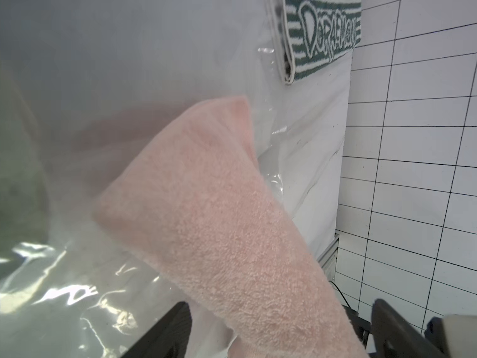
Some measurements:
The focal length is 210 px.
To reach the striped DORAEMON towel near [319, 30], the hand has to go right.
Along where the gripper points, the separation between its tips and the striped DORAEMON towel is 34.5 centimetres.
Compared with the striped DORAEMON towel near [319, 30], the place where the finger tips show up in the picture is lower.
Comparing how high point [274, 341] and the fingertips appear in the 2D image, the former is lower.
